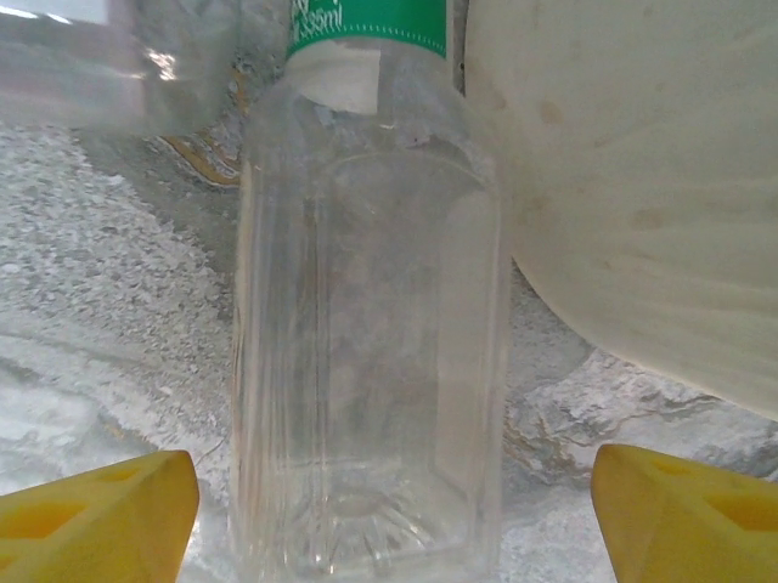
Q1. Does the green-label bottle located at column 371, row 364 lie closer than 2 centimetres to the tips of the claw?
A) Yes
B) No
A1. B)

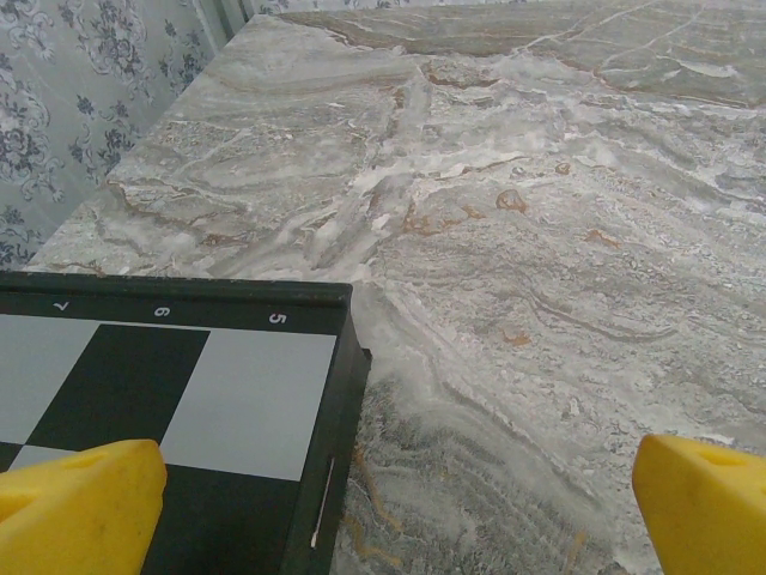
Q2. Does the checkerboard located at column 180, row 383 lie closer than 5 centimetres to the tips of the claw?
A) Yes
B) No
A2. B)

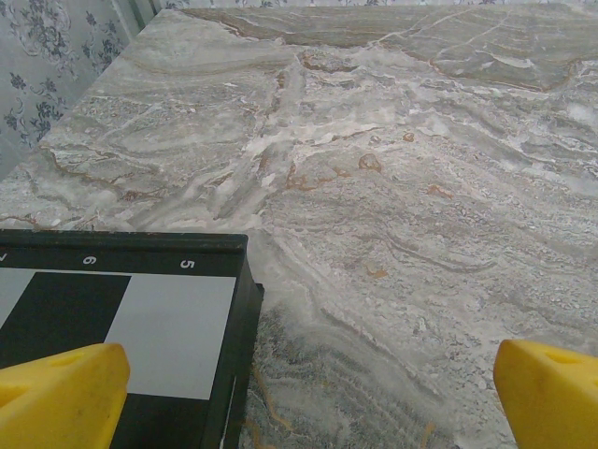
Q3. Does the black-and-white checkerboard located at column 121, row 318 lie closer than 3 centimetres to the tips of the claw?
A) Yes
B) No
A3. B)

